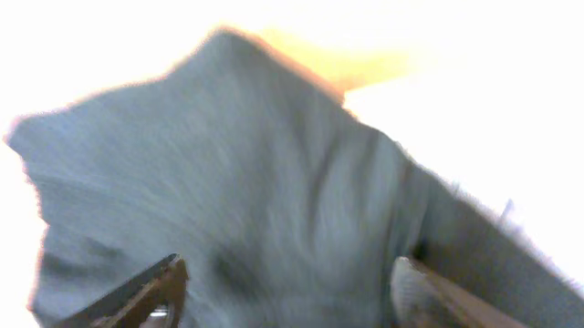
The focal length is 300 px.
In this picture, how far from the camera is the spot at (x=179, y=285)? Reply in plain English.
The spot at (x=179, y=285) is at a depth of 9.0 centimeters.
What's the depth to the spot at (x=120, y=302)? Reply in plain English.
The camera is separated from the spot at (x=120, y=302) by 6.2 centimeters.
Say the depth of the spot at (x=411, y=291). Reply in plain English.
From the viewpoint of this photo, the spot at (x=411, y=291) is 8.3 centimeters away.
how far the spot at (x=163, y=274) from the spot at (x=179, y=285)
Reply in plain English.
Going straight from the spot at (x=163, y=274) to the spot at (x=179, y=285) covers 1.4 centimeters.
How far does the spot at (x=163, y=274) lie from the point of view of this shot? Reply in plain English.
The distance between the lens and the spot at (x=163, y=274) is 7.8 centimeters.
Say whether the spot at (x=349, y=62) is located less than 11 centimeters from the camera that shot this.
No
